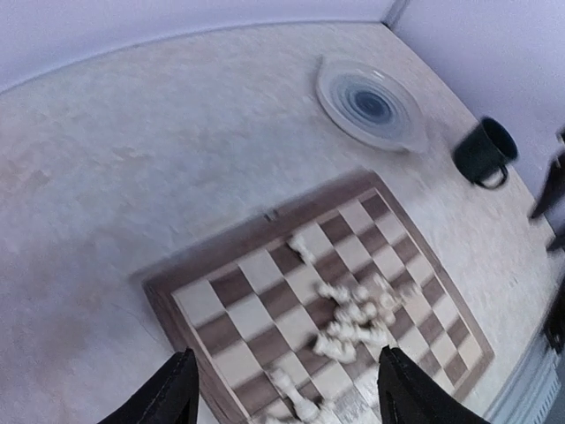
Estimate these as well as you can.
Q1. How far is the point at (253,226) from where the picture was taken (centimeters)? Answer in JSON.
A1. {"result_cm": 32.3}

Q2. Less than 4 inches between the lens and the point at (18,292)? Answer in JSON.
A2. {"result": false}

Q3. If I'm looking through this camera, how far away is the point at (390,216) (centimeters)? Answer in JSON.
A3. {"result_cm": 34.5}

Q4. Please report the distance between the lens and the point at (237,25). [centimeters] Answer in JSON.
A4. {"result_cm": 51.2}

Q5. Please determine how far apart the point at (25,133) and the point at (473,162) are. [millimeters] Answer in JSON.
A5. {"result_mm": 654}

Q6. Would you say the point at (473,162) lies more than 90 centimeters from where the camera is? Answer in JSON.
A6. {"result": false}

